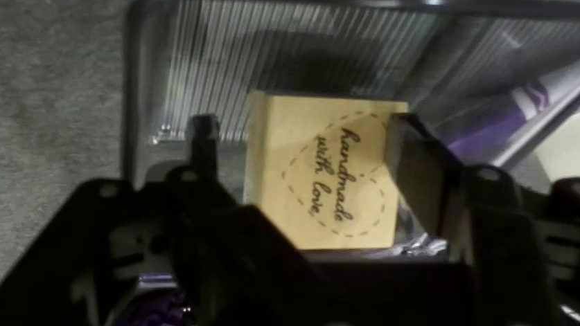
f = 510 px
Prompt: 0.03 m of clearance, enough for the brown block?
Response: no

